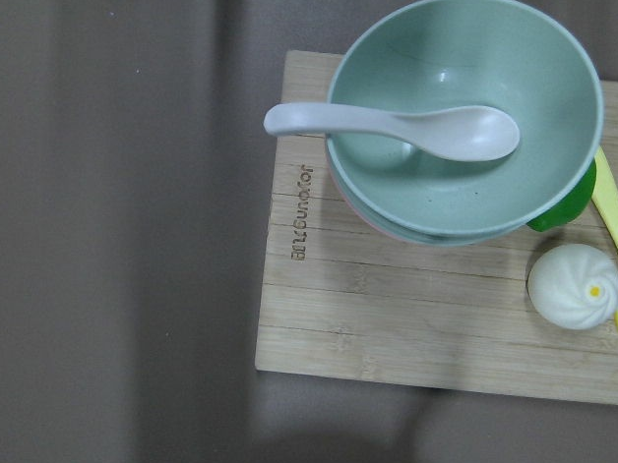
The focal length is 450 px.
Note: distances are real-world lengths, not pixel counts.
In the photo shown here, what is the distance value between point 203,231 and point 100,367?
130mm

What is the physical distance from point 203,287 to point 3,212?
0.17 meters

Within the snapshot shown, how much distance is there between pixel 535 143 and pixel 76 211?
322 millimetres

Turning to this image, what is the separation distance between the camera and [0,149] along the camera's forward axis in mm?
349

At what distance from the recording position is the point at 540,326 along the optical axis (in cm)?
33.6

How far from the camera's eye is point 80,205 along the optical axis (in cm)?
34.8

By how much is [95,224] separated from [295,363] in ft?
0.60

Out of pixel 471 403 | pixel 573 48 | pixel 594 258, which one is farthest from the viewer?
pixel 471 403

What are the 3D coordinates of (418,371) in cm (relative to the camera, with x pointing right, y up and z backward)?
(8.1, -10.3, -33.5)

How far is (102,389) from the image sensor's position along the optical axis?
0.35 metres

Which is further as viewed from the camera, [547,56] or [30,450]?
[30,450]

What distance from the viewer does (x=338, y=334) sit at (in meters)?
0.34

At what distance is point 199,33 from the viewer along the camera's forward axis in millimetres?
347

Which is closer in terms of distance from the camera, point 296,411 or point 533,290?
point 533,290

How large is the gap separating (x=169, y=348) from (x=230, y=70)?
0.22 metres

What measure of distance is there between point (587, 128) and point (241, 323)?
0.836ft

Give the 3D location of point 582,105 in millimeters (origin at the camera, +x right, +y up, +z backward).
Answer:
(139, 64, -232)

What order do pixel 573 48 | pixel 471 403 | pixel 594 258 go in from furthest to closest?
pixel 471 403 > pixel 594 258 > pixel 573 48

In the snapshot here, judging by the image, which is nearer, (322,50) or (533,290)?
(533,290)

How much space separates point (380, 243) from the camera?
335 millimetres

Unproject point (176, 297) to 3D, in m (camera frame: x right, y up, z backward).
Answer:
(-0.101, -0.050, -0.346)

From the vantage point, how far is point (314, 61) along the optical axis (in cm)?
33.9

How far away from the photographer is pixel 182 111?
0.35 meters
